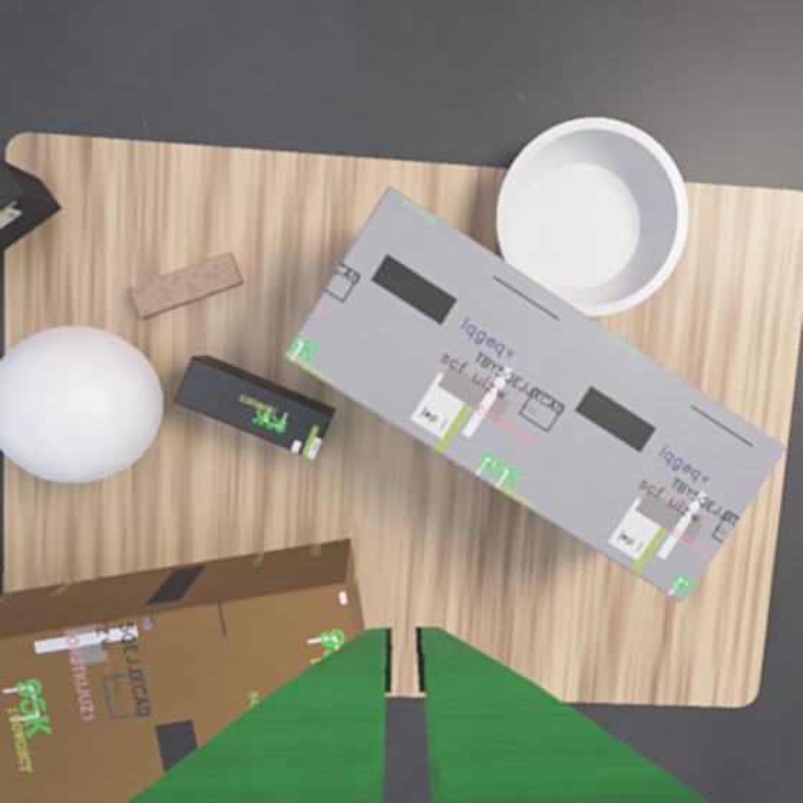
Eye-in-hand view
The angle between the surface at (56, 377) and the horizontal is 24 degrees.
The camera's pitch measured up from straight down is 6 degrees.
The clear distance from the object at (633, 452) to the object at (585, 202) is 0.2 inches.
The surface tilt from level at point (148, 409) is 77 degrees.
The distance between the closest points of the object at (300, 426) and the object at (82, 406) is 0.2 inches.
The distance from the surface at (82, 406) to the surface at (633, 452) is 8.3 inches.
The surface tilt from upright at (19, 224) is 0 degrees.
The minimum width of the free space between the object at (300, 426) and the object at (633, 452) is 0.6 inches.
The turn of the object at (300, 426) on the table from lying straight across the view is 23 degrees.
